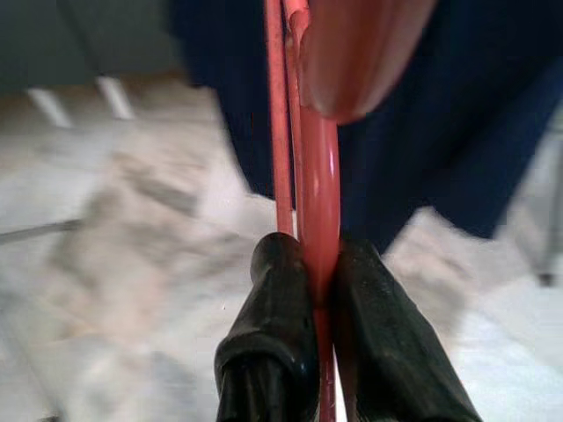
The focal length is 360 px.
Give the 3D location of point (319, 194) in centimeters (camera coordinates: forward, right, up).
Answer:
(7.6, 0.8, 0.3)

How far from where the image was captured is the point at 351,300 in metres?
0.066

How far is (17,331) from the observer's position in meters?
0.799

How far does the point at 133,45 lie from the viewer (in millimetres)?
859

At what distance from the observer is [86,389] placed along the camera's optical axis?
742mm

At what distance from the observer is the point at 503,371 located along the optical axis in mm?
722

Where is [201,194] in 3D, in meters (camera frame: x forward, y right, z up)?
(0.976, -0.217, 0.033)

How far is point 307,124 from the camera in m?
0.074

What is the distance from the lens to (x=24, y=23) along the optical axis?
2.602ft

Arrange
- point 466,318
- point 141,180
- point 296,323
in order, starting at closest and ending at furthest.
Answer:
point 296,323, point 466,318, point 141,180

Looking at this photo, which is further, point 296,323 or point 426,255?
point 426,255

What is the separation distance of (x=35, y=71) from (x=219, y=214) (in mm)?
560

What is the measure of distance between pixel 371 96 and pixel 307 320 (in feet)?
0.139

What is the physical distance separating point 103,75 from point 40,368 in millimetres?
695

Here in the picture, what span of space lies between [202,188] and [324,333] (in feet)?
3.093

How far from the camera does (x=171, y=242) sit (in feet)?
2.938

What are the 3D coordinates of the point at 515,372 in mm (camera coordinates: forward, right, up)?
(720, 469, -333)

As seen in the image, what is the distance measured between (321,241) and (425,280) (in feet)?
2.752

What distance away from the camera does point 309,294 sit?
6.8 cm

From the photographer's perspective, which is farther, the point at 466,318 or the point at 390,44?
the point at 466,318

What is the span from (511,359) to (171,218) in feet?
2.740

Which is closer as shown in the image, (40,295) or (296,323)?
(296,323)

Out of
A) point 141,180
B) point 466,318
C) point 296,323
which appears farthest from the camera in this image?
point 141,180
